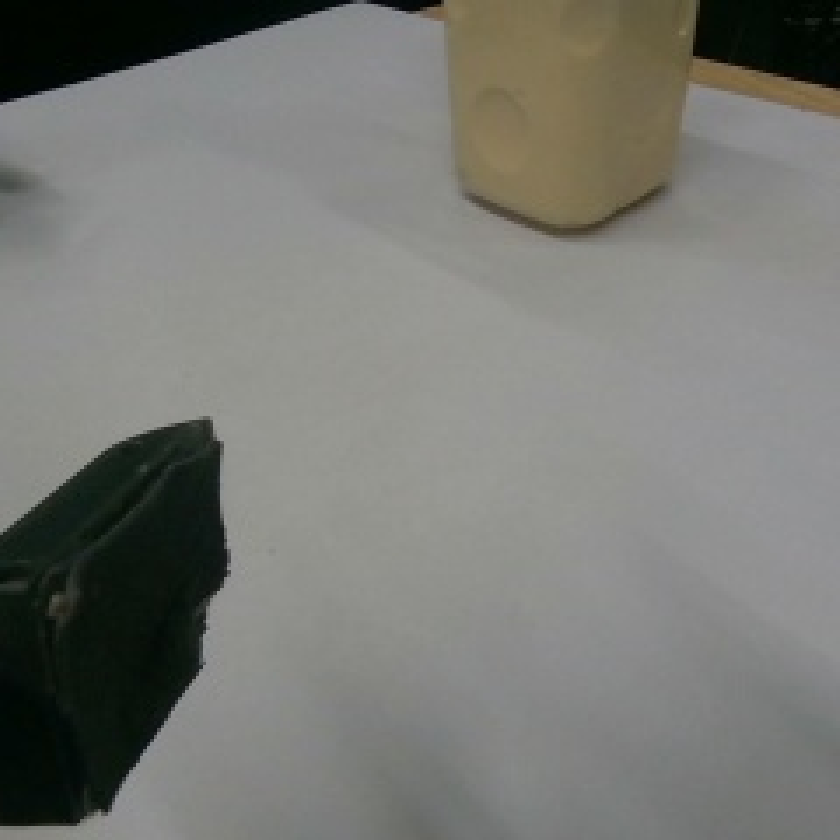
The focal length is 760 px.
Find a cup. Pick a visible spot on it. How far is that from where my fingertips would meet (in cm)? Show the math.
Where the fingertips would meet: at (520, 463), depth ≈ 11.2 cm
Cup: at (572, 103), depth ≈ 28.2 cm
Ahead = object depth - fingertip depth = 28.2 - 11.2 = 17.0 cm
Right of the fingertips ≈ 3.3 cm
Down from the fingertips ≈ -12.4 cm
Straight-line distance = sqrt(ahead^2 + right^2 + down^2) = sqrt(17.0^2 + 3.3^2 + (-12.4)^2) = 21.3 cm
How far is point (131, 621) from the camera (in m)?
0.07
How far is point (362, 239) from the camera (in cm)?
33.3
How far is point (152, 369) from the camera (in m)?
0.27
